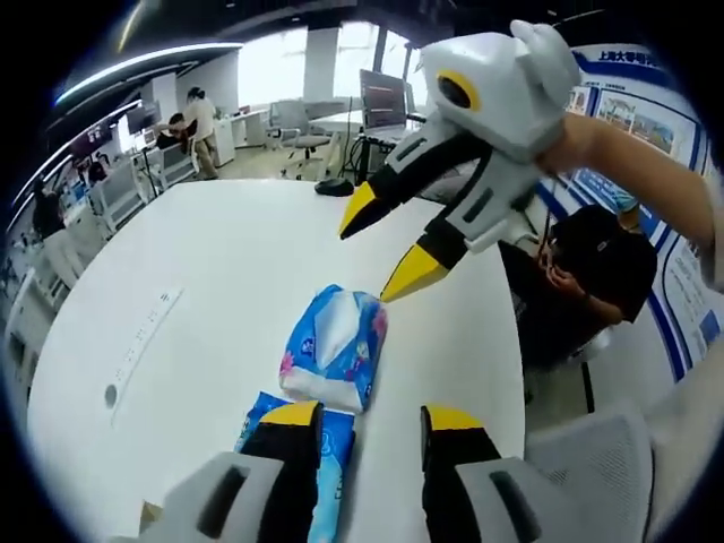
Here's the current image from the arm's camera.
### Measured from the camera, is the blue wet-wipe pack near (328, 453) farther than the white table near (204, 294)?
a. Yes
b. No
b

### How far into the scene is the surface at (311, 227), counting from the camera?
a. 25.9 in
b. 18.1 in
b

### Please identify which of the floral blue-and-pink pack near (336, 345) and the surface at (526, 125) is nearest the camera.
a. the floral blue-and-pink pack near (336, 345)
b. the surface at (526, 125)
b

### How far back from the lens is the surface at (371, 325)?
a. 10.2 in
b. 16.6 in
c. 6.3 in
a

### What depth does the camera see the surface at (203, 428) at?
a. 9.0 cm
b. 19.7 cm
b

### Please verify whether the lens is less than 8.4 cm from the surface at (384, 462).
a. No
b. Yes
a

